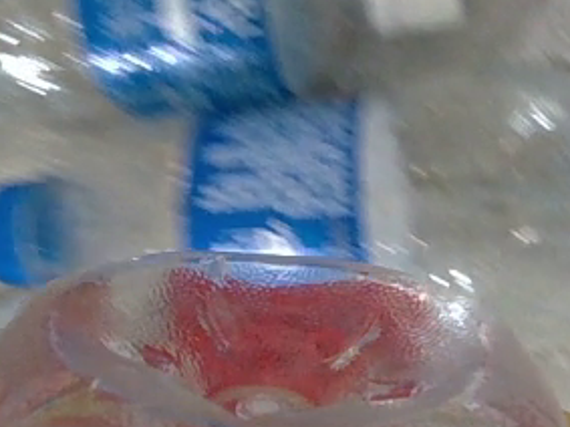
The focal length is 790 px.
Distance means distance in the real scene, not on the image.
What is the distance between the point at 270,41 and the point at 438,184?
0.069 m

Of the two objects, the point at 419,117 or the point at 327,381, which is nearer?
the point at 327,381

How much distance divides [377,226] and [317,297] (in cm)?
8.1

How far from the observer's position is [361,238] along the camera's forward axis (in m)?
0.165

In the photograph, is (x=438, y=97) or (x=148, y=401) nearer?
(x=148, y=401)

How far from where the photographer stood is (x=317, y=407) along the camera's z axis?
0.073 meters

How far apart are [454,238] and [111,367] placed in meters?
0.155

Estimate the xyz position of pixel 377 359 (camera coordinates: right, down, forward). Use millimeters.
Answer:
(9, 14, 79)

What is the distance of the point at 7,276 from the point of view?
211 millimetres

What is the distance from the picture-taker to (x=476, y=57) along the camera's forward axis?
0.216 meters

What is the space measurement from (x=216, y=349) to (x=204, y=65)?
0.110m

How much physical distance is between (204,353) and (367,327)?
1.7 cm

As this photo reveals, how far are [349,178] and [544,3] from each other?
8.8cm

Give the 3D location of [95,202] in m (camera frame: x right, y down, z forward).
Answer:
(-0.060, -0.004, 0.245)

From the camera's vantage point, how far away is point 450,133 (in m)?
0.218

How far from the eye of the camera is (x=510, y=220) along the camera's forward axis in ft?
0.700

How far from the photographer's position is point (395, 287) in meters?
0.086

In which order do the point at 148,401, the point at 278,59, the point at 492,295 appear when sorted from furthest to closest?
the point at 492,295, the point at 278,59, the point at 148,401

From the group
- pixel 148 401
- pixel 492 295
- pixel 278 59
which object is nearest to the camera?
pixel 148 401

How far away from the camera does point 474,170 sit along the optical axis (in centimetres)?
21.6

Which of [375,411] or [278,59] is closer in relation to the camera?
[375,411]

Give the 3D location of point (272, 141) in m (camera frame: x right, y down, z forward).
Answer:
(-0.003, -0.016, 0.176)

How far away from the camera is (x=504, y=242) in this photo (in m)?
0.214
